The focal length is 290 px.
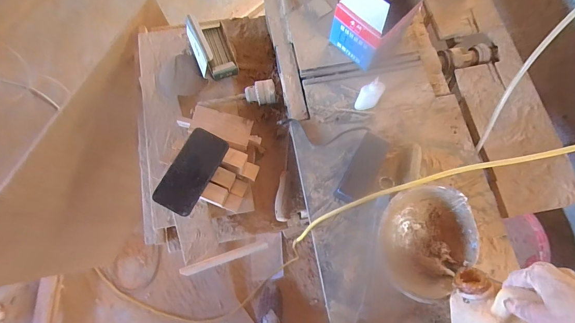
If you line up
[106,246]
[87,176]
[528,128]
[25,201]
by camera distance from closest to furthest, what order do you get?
[528,128], [25,201], [87,176], [106,246]

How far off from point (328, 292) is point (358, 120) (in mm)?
325

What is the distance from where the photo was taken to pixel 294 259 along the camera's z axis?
114.7cm

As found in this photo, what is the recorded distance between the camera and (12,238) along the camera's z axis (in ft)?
2.140

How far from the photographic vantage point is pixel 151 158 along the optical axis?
2.017 feet

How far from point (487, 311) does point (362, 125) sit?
1.143 feet

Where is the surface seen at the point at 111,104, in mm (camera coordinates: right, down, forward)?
(-454, -147, 754)

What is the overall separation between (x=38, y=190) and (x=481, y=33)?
105.5cm

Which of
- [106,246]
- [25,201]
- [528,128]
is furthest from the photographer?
[106,246]

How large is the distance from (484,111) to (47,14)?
5.724 feet

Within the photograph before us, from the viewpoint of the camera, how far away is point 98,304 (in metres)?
1.115

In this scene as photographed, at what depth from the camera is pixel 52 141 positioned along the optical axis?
0.641 metres

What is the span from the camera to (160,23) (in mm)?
745

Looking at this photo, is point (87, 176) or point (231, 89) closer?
point (231, 89)

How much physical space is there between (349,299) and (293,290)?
68.6cm

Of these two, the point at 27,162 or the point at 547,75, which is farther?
the point at 547,75

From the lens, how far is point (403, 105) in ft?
1.933

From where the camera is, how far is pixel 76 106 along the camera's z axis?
2.199ft

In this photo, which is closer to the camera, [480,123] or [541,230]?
[480,123]

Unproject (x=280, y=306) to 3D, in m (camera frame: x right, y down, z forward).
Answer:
(-0.027, 0.547, 1.111)

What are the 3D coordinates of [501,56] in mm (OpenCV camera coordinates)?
(464, -227, 636)

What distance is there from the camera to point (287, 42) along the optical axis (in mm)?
641

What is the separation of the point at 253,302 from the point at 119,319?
0.508m
